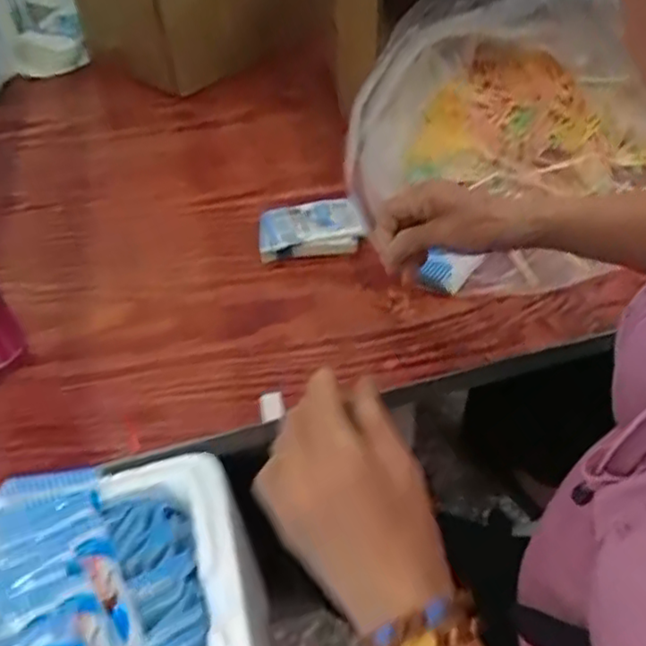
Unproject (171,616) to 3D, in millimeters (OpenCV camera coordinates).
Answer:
(-105, 203, 453)

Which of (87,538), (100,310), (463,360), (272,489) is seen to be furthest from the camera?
(100,310)

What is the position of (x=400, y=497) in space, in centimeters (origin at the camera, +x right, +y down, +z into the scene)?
(3.8, 8.5, 31.9)

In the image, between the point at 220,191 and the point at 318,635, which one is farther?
the point at 318,635

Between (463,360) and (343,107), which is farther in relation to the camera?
(343,107)

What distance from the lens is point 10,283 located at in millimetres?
709

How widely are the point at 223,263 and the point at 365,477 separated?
1.559 feet

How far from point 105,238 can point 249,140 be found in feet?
0.836

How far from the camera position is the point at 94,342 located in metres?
0.645

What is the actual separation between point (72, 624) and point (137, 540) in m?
0.082

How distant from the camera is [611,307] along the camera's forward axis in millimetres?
653

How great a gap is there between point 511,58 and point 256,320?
0.510m

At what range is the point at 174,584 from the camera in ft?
1.529

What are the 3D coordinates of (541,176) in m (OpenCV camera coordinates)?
(0.272, -0.182, 0.813)

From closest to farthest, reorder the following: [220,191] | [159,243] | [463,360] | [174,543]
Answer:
[174,543]
[463,360]
[159,243]
[220,191]

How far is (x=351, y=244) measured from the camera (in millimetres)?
719

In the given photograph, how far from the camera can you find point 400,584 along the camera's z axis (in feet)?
1.010

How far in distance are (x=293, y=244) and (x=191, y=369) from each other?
186mm

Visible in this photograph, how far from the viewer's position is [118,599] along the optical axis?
0.441 meters

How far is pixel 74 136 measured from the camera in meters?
0.976

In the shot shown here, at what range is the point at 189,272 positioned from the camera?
0.731m

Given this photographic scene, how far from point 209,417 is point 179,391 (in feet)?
0.146

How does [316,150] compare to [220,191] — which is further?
[316,150]
